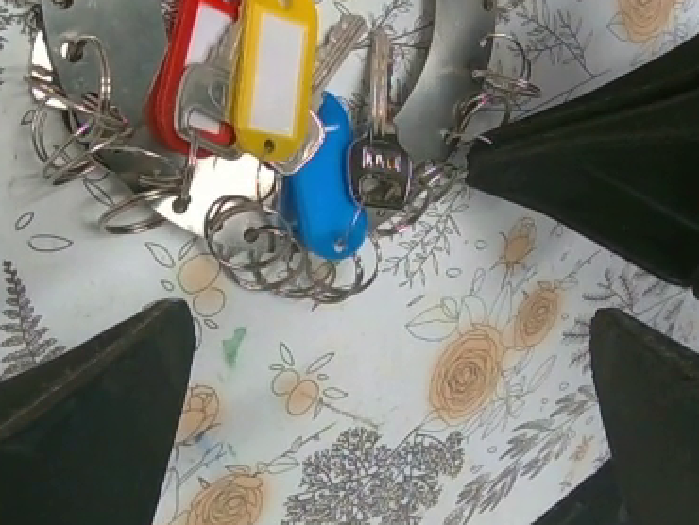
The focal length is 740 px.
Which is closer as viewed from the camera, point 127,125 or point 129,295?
point 127,125

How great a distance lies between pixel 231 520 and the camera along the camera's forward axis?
0.243m

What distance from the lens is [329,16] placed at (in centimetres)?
20.7

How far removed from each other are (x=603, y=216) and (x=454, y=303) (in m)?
0.066

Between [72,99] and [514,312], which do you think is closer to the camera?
[72,99]

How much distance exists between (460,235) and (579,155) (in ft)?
0.194

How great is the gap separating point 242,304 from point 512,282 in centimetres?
12.0

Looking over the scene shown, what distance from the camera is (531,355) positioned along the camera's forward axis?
314mm

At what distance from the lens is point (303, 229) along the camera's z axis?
0.206 meters

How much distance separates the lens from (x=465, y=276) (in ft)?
0.902

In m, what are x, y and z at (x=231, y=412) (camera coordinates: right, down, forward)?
(-0.036, 0.046, 0.230)

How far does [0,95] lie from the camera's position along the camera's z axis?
16.6 centimetres

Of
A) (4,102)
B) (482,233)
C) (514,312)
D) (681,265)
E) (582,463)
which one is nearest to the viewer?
(4,102)

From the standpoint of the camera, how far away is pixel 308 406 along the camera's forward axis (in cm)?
24.8

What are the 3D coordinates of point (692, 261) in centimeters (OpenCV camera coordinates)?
(11.0, 0.0, 23.0)

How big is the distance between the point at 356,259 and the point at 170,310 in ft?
0.349

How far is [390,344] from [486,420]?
0.242ft

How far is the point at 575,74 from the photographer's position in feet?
0.908

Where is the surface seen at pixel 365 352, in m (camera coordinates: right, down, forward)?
(0.006, 0.031, 0.256)

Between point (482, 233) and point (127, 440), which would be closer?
point (127, 440)

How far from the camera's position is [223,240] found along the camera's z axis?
20.9 cm

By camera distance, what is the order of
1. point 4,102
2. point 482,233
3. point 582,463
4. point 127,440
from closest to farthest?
point 127,440 < point 4,102 < point 482,233 < point 582,463

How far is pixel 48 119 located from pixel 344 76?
8.4 cm
